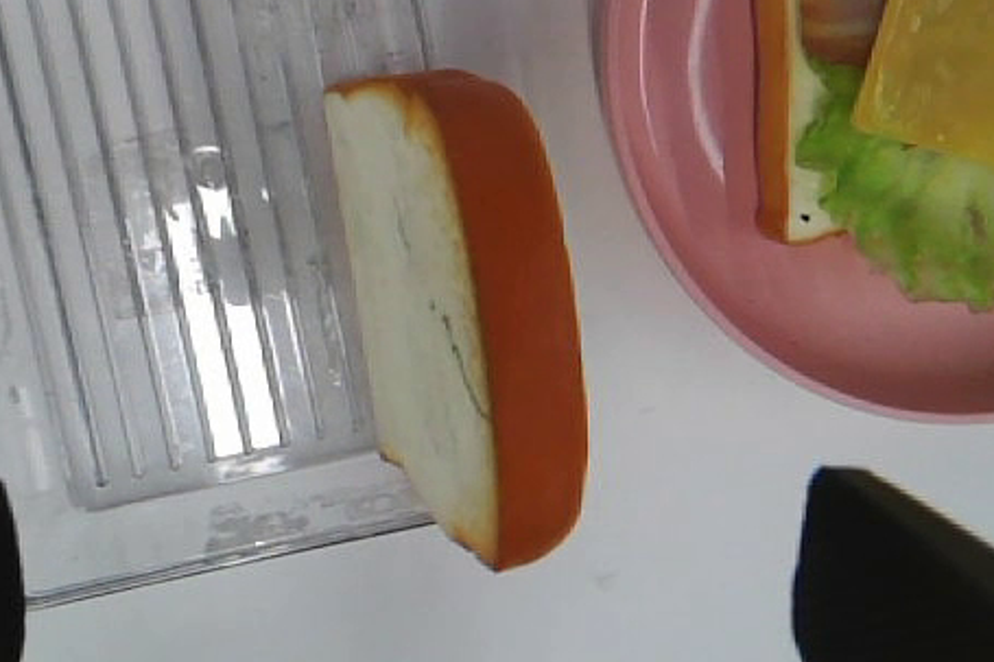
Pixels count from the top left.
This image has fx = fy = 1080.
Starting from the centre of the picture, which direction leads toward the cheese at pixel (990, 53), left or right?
right
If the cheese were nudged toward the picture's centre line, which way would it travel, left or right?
left
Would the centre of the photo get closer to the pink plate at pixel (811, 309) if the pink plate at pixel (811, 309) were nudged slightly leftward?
yes
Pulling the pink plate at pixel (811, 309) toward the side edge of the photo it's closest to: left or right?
right
